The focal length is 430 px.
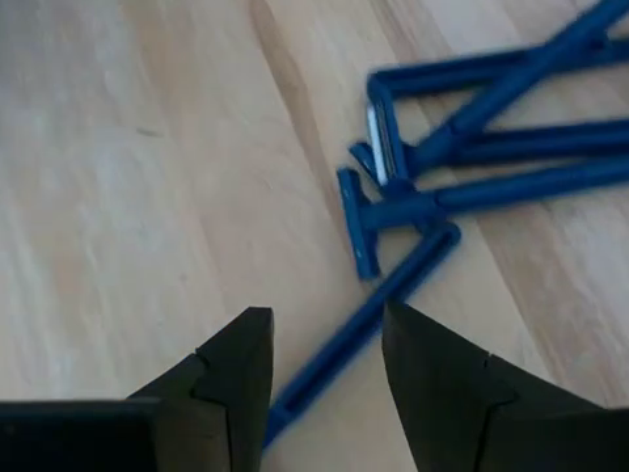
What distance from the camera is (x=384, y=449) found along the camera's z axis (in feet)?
0.458

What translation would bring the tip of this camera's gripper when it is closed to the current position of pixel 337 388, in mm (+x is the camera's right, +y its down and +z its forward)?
(5, 32, 34)

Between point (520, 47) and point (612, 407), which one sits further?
point (520, 47)

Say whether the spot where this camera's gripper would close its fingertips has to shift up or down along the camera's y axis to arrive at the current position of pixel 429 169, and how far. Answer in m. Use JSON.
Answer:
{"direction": "up", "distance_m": 0.043}

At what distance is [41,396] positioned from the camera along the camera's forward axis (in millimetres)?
147

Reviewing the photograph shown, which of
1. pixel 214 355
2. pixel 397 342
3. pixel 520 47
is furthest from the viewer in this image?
pixel 520 47

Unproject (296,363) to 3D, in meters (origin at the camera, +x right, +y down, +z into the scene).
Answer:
(-0.006, 0.044, 0.146)

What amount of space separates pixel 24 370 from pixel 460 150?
17.8 cm

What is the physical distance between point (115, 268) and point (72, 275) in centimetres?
1.8

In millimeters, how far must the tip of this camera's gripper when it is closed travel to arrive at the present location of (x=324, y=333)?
41

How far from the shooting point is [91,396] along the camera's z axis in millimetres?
147

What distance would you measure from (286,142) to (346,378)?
89 mm

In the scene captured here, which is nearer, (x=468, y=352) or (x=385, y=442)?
(x=468, y=352)

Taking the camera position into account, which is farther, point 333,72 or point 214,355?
point 333,72

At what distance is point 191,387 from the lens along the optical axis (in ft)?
0.201

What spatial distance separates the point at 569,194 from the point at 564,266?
1.00 inches

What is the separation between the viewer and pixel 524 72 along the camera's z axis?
0.498ft

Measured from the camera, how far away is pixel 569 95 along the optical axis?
161 millimetres

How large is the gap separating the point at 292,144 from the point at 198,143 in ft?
0.123

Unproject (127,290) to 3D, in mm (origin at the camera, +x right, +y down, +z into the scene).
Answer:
(-70, 20, 154)

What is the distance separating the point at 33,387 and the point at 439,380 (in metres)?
0.148

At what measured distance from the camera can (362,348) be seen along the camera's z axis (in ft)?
0.461

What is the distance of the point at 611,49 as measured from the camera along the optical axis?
0.156 m

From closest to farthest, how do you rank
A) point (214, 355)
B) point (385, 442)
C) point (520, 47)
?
point (214, 355) < point (385, 442) < point (520, 47)

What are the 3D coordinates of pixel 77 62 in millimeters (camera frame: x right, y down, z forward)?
(-102, -75, 175)

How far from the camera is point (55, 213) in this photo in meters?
0.162

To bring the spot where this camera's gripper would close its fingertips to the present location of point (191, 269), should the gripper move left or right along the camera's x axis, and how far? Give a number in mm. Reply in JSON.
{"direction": "left", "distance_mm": 48}
